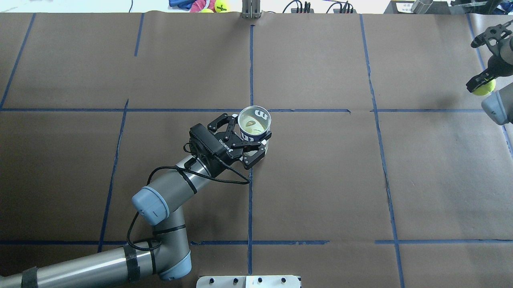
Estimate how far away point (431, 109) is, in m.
0.90
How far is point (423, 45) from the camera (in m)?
0.99
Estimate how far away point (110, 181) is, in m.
0.81
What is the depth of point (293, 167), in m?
0.83
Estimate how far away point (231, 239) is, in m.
0.76
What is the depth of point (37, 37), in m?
0.99
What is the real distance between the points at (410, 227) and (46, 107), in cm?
115.3
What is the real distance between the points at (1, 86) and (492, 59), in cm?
148.5
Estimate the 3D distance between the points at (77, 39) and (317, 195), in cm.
97.5
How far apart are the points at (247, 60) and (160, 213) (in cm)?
61.8
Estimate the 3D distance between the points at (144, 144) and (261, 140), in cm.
40.9
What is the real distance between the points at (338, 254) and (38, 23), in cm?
128.1
